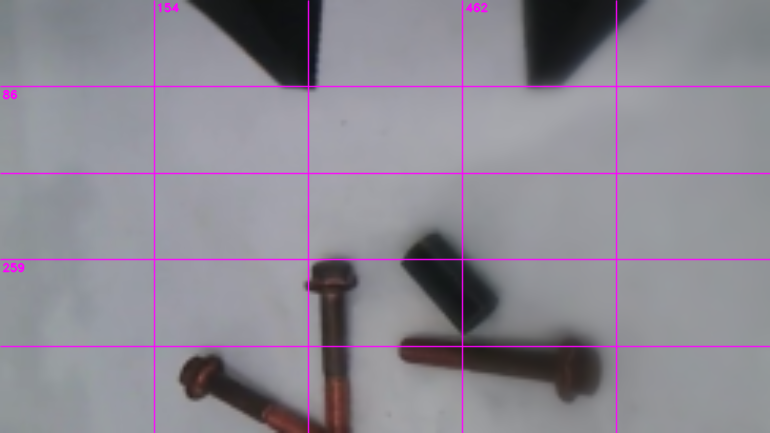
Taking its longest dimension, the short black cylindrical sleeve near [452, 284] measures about 36 millimetres.
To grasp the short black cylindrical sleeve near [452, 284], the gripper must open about 18 millimetres.
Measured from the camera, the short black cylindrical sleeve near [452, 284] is 224 millimetres away.
